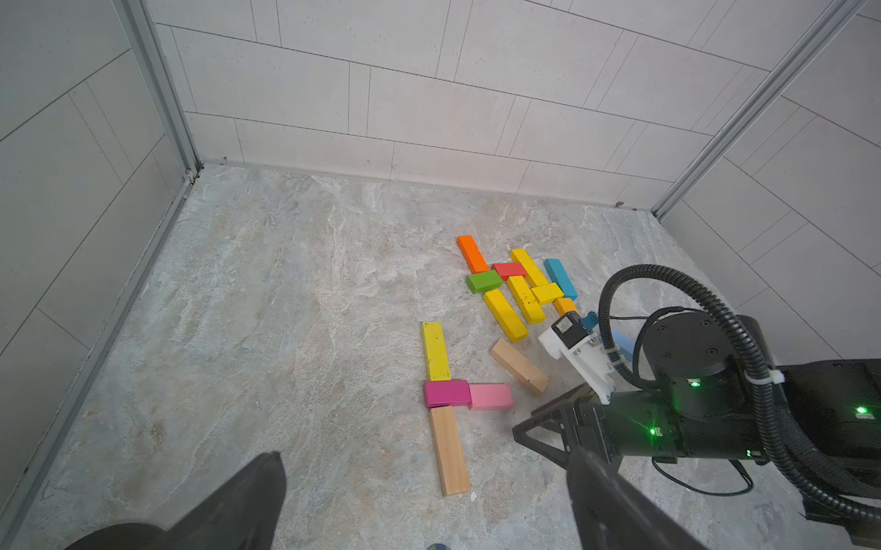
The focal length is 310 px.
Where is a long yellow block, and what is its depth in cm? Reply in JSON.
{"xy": [515, 329], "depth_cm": 47.5}
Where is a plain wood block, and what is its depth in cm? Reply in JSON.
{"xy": [442, 417], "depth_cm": 37.2}
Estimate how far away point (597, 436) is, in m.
0.292
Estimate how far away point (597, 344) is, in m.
0.328
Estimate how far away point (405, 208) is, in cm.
60.8
